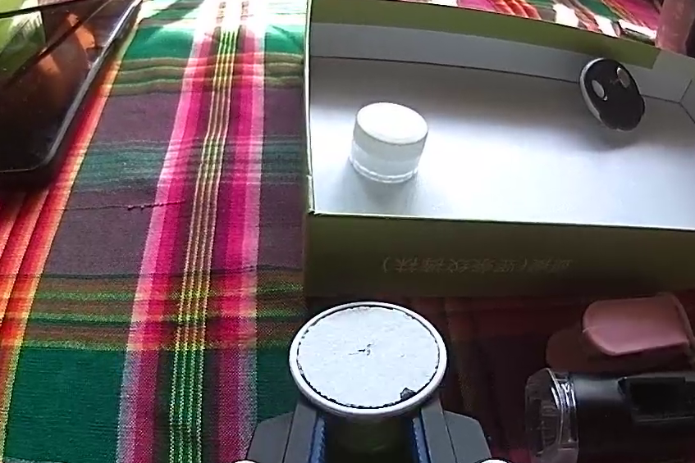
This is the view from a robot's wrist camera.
Query: Adding atmospheric haze in post, where far objects fade toward gray, which of the black round disc @ (613, 93) or the silver lid @ (368, 356) would keep more of its original color?
Result: the silver lid
Query: In a mirror-image copy of this photo, is the phone @ (34, 97) to the right or left of the silver lid @ (368, 356)?
Result: right
Query: If a radar at the camera scanned the scene, which of the black round disc @ (613, 93) or the silver lid @ (368, 356) would give the longer echo delay?
Result: the black round disc
Query: If the image were flipped top-to-bottom, would the small white-lidded jar @ (387, 139) lie to the right or left of the black round disc @ (613, 93)?
Result: left
